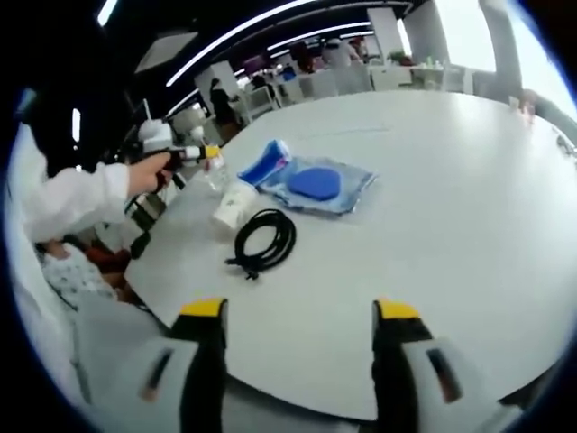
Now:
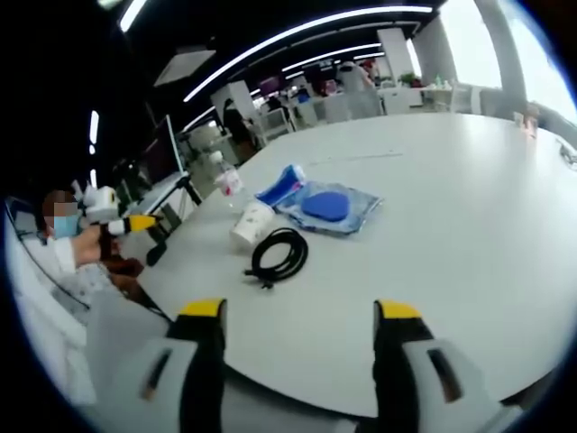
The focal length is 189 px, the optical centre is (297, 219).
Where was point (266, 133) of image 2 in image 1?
[251, 111]
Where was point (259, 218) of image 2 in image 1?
[241, 200]
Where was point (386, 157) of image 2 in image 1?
[377, 131]
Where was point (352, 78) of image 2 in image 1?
[340, 55]
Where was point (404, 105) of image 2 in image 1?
[393, 82]
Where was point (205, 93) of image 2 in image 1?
[187, 76]
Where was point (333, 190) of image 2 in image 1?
[321, 166]
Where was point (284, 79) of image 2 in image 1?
[269, 58]
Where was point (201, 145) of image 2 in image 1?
[186, 129]
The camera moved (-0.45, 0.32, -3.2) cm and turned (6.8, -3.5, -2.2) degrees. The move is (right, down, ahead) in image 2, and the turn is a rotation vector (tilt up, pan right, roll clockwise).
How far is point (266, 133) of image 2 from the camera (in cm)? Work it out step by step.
Match in image 1: (251, 111)
Lens distortion: too large to triangulate
Depth ≈ 279.0 cm
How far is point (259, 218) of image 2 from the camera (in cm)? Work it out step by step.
Match in image 1: (241, 200)
Lens distortion: small
Corrected for the turn = (241, 200) rotated by (-6.8, 3.5, 2.2) degrees = (254, 221)
Disparity in x = 254 - 259 = -5 px, too small to triangulate
Depth ≈ 35.5 cm
